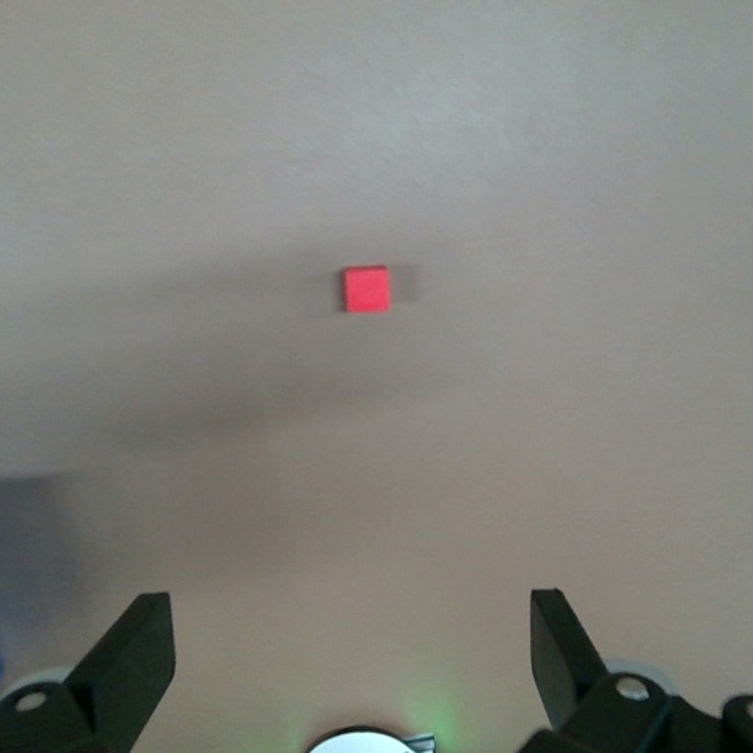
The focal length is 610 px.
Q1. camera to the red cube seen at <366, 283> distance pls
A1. 52.2 centimetres from the camera.

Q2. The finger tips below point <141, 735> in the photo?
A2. No.

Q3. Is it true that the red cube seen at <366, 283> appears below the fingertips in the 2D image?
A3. No.

